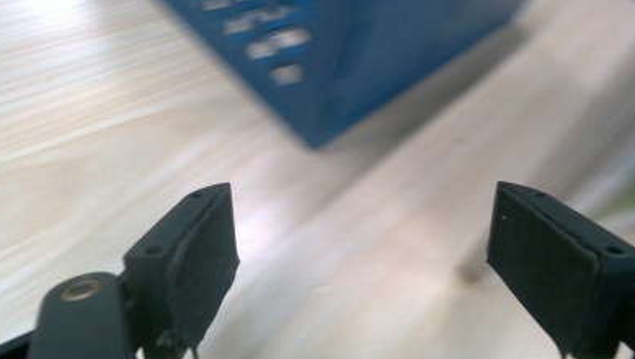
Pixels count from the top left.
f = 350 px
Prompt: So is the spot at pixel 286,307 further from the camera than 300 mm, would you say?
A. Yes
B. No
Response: B

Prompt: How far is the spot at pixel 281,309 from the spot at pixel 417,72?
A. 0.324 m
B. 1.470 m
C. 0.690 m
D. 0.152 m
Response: D

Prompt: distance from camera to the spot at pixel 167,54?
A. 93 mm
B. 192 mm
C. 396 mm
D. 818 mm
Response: B

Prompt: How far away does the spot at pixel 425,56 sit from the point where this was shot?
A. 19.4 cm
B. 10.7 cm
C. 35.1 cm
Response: A

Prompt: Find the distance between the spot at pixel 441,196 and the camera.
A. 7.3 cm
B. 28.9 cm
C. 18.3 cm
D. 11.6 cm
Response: C

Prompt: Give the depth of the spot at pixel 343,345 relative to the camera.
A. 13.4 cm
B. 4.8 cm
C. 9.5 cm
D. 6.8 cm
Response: A

